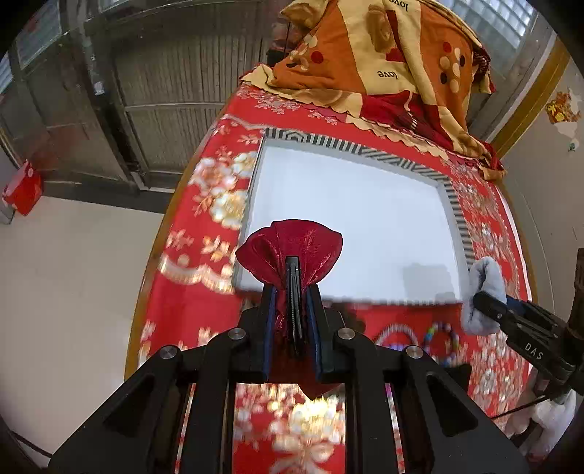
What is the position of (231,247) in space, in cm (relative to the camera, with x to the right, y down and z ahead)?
(-6.4, 1.0, 24.7)

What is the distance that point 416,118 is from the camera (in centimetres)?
42.8

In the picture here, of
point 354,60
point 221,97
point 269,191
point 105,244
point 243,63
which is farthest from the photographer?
point 105,244

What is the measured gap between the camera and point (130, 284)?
3.037 ft

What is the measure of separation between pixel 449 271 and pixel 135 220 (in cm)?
137.8

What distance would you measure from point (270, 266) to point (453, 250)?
32.3 cm

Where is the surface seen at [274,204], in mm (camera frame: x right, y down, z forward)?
(-18, -42, 277)

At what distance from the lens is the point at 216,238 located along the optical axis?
24.7 cm

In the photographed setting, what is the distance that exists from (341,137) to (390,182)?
0.121m

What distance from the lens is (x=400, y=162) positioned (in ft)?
1.048

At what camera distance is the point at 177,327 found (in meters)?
0.195

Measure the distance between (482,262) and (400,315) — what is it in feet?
0.389

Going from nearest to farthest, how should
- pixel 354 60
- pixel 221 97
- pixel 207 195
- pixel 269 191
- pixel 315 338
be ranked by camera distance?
pixel 315 338, pixel 207 195, pixel 269 191, pixel 354 60, pixel 221 97

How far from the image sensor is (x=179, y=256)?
22.2 cm

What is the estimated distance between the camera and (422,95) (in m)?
0.402

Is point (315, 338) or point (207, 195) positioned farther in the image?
point (207, 195)

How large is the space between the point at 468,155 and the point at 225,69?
79.5 centimetres

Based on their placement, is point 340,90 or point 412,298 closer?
point 412,298

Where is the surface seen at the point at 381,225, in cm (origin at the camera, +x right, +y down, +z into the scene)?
(12.5, -1.8, 28.9)

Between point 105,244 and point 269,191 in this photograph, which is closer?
point 269,191

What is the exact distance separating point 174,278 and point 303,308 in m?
0.160

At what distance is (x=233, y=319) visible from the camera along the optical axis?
21.2cm

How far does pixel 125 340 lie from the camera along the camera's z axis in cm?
80.2
